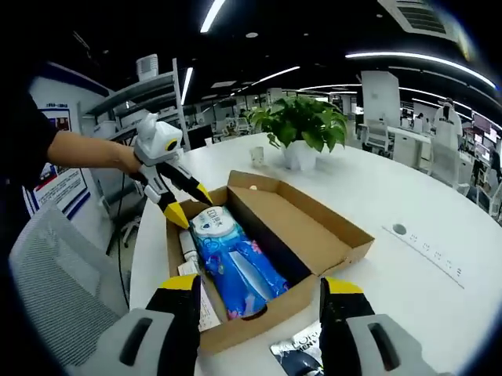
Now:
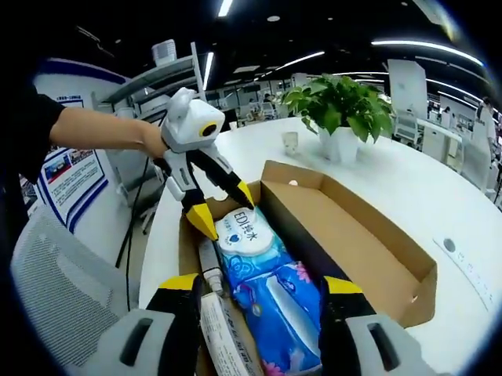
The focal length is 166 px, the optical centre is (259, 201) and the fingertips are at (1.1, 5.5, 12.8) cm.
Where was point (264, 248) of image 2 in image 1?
[228, 230]
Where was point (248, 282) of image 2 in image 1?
[215, 252]
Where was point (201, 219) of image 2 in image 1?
[176, 214]
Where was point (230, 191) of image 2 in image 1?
[192, 192]
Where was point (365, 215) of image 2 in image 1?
[313, 210]
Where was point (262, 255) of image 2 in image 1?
[226, 236]
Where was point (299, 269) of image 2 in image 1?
[253, 245]
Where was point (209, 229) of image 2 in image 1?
[182, 220]
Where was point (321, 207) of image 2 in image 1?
[277, 205]
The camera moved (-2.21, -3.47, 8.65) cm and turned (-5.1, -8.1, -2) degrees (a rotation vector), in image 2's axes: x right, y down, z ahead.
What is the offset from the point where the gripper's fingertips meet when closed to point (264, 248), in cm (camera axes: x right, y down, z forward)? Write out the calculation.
In image 1: (228, 230)
Lens distortion: small
Without the rotation = (228, 230) rotated by (5.1, 8.1, 2) degrees = (251, 214)
Parallax in y = 214 − 248 = -34 px
Pixels from centre = 214 − 201 = 13 px
Depth = (focal length × move down − pixels from centre × move ahead) ÷ parallax = (166 × (-3.47) − 13 × 8.65) ÷ (-34) = (-576.02 − 112.45) ÷ (-34) = -688.47 ÷ (-34) = 20.2 cm
Right of the camera ≈ 0.6 cm
Down from the camera ≈ 5.9 cm
From the fingertips = (right, down, depth) − fingertips = (0.6, 5.9, 20.2) − (1.1, 5.5, 12.8) = (-0.5, 0.4, 7.4) cm
Between the fingers? no
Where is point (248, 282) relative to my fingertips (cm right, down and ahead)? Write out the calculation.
In image 1: (215, 252)
Lens distortion: small
Without the rotation = (215, 252) rotated by (5.1, 8.1, 2) degrees = (239, 234)
Parallax in y = 234 − 282 = -48 px
Pixels from centre = 234 − 201 = 33 px
Depth = (focal length × move down − pixels from centre × move ahead) ÷ parallax = (166 × (-3.47) − 33 × 8.65) ÷ (-48) = (-576.02 − 285.45) ÷ (-48) = -861.47 ÷ (-48) = 17.9 cm
Right of the camera ≈ -1.3 cm
Down from the camera ≈ 9.6 cm
From the fingertips = (right, down, depth) − fingertips = (-1.3, 9.6, 17.9) − (1.1, 5.5, 12.8) = (-2.4, 4.1, 5.1) cm
Between the fingers? no
